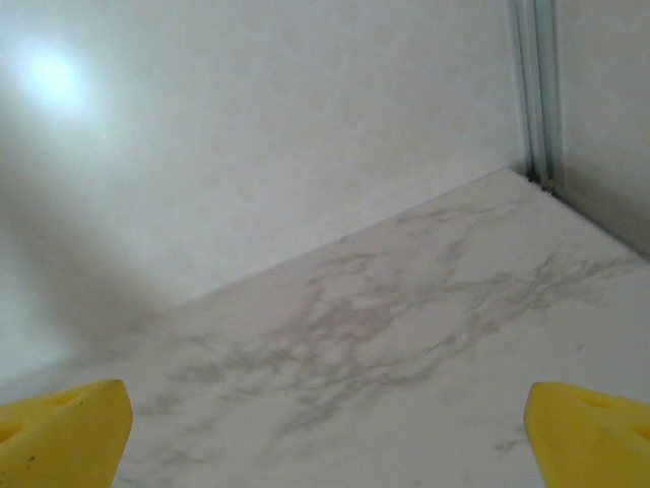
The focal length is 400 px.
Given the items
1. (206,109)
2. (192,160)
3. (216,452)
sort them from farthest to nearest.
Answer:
(192,160)
(206,109)
(216,452)

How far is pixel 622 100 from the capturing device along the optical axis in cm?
38.5

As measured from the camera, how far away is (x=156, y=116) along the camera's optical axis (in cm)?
44.9

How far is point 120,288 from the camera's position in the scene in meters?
0.567

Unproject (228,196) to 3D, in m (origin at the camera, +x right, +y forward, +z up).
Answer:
(-0.125, 0.518, 0.066)

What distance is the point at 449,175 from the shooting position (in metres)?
0.559

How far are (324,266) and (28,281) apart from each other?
1.315 ft

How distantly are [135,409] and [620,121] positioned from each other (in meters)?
0.613

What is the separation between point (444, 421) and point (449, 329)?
9.4 cm

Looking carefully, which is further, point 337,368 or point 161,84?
point 161,84

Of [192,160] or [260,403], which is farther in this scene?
[192,160]

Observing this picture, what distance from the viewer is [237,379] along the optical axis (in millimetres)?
443

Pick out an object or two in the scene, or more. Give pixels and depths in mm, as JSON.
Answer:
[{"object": "post", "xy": [537, 92], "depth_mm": 484}]

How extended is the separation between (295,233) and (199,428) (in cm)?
27.4

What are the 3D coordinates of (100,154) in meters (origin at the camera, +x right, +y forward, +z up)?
(-0.261, 0.460, 0.108)

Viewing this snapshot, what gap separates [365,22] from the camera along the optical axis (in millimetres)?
433

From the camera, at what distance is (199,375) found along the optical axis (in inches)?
18.55

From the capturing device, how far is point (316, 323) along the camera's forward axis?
0.465 metres
